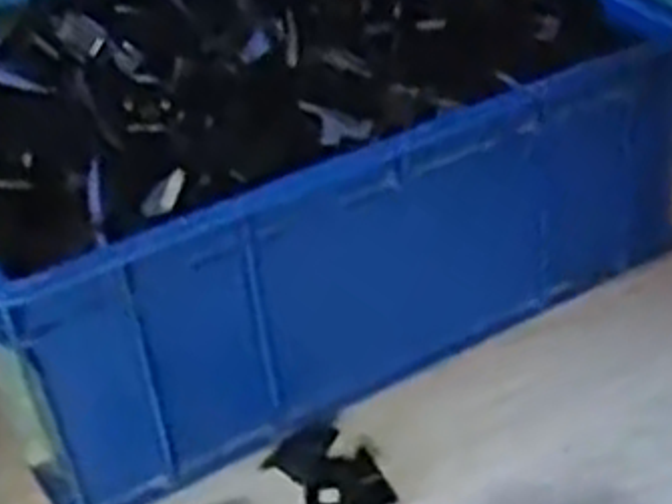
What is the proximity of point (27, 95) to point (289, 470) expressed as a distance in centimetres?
20.4

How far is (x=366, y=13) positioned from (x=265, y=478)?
0.223 metres

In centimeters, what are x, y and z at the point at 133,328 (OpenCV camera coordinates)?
(-7.5, 2.9, 51.0)

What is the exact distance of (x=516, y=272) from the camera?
61.9 centimetres

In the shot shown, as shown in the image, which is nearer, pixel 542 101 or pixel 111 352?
pixel 111 352

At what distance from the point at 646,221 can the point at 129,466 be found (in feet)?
0.915

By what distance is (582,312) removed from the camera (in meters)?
0.627

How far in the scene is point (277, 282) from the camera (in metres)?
0.542

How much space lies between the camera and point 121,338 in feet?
1.671

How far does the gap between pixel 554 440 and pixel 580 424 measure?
0.051 feet

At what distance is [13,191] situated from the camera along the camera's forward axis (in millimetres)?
569

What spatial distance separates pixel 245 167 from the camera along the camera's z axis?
0.552 meters

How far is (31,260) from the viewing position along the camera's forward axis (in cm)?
50.2

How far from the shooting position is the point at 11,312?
1.571ft

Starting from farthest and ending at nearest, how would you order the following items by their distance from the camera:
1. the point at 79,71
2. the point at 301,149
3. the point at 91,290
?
the point at 79,71 → the point at 301,149 → the point at 91,290

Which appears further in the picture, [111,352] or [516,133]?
[516,133]

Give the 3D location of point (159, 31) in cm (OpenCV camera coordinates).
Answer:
(-8.1, -10.3, 64.0)

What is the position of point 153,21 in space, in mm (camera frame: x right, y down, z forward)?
(-84, -108, 642)

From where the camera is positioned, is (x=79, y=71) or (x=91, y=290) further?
(x=79, y=71)

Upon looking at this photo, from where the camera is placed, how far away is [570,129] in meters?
0.587

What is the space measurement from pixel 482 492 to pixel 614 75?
193mm

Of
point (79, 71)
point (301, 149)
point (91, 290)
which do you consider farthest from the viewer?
point (79, 71)

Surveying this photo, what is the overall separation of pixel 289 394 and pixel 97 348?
99 millimetres
